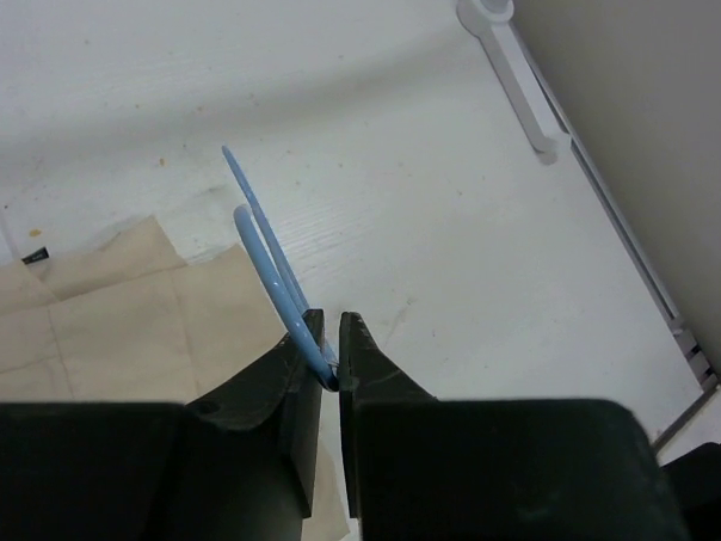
**Question:** Give me the range from the camera to the spot at pixel column 17, row 57.
(A) 66.3 cm
(B) 33.8 cm
(C) 8.8 cm
(D) 17.3 cm
**Answer:** (B)

**Question:** Is the spot at pixel column 201, row 202 located more distant from the camera compared to the spot at pixel column 304, row 100?
(A) No
(B) Yes
**Answer:** (A)

**Question:** The spot at pixel column 694, row 389 — depth?
(A) 88.4 cm
(B) 51.2 cm
(C) 152.6 cm
**Answer:** (B)

**Question:** What's the range from the camera to the spot at pixel column 225, row 163?
(A) 4.8 cm
(B) 9.5 cm
(C) 18.9 cm
(D) 37.7 cm
**Answer:** (D)

